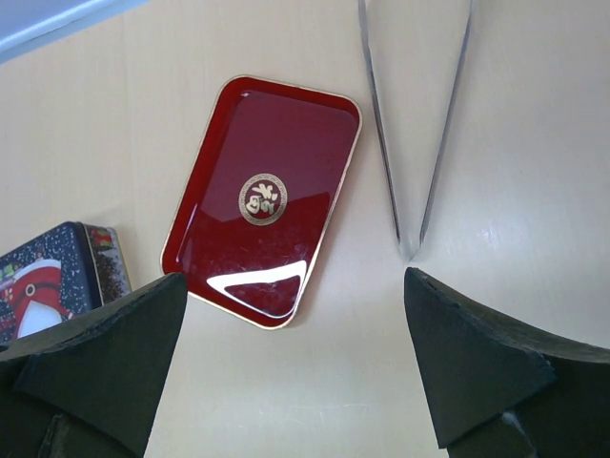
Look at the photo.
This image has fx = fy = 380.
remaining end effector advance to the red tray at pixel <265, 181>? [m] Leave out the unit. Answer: 0.215
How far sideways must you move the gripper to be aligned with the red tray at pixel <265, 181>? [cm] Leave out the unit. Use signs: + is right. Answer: -3.8
